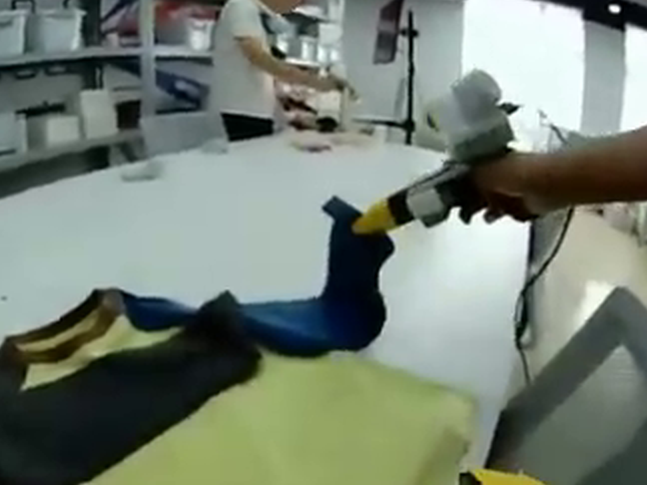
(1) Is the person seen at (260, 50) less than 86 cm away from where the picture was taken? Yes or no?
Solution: No.
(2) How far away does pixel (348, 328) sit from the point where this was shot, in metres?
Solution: 0.461 m.
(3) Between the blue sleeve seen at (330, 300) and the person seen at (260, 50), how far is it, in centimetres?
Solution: 154.7 cm.
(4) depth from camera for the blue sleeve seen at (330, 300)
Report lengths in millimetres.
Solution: 483 mm.
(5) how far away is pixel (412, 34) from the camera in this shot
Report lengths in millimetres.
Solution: 2117 mm.
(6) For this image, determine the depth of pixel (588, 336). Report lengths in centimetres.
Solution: 32.1 cm.
